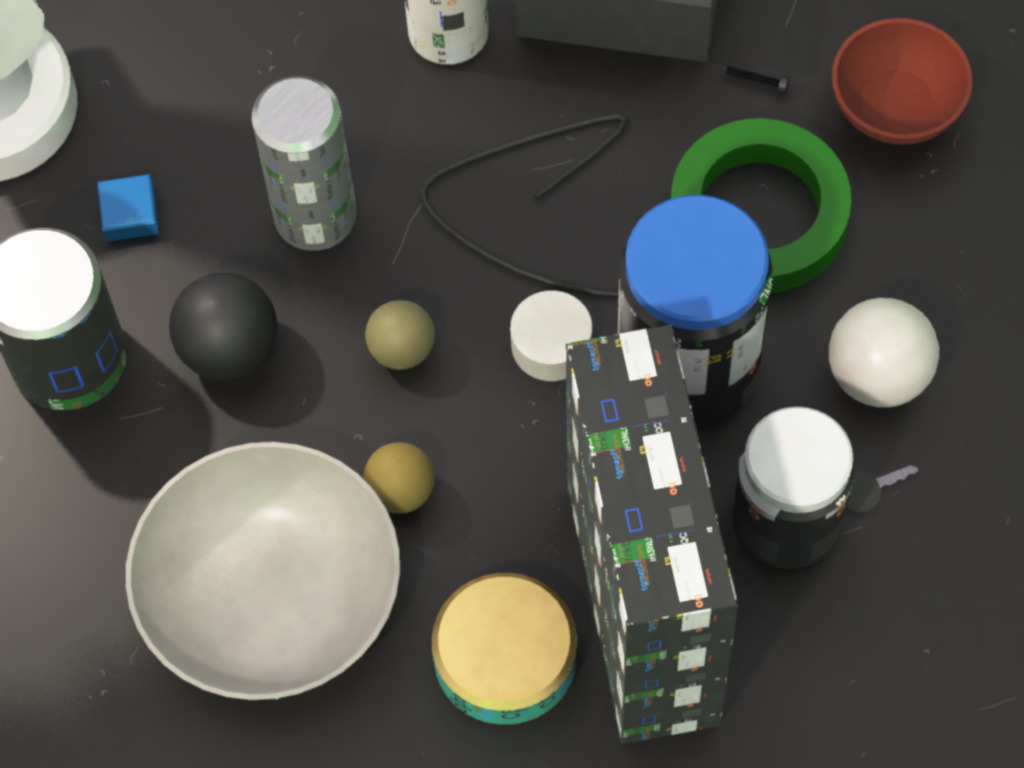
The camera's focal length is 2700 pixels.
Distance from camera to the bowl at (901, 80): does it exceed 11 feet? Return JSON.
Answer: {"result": false}
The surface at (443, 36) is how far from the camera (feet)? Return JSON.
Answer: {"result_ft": 5.7}
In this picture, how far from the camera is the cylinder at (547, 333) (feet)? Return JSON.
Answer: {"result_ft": 5.5}
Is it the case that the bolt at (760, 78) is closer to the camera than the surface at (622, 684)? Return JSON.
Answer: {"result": false}
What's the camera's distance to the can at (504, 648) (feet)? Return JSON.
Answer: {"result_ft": 5.2}
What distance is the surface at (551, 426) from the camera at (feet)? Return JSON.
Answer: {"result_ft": 5.5}
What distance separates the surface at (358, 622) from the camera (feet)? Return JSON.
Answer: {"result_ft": 5.3}
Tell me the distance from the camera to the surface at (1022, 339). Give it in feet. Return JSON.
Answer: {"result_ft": 5.5}
